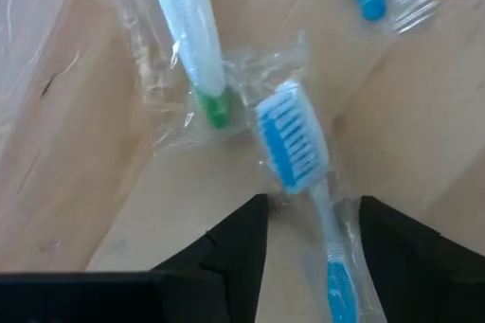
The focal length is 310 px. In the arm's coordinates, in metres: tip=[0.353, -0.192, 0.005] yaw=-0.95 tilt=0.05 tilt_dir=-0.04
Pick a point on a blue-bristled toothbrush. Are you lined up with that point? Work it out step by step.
Blue-bristled toothbrush: pixel (296, 162)
Where the gripper would land: (312, 207)
Offset right in the picture ≈ -0.006 m
Offset up in the picture ≈ 0.020 m
Picture right, in the arm's axes = (cos(yaw), sin(yaw)) = (cos(-0.95), sin(-0.95)) = (0.582, -0.813)
Picture up, in the arm's axes = (-sin(yaw), cos(yaw)) = (0.813, 0.582)
Move = offset right × picture right + offset up × picture up = -0.006 × (0.582, -0.813) + 0.020 × (0.813, 0.582) = (0.013, 0.017) m
New position = tip + move = (0.353, -0.192) + (0.013, 0.017) = (0.366, -0.175) m
Distance to move = √(0.013² + 0.017²) = 0.021 m
Lined up (within 0.02 m)? 0.021 ≥ 0.02, so no
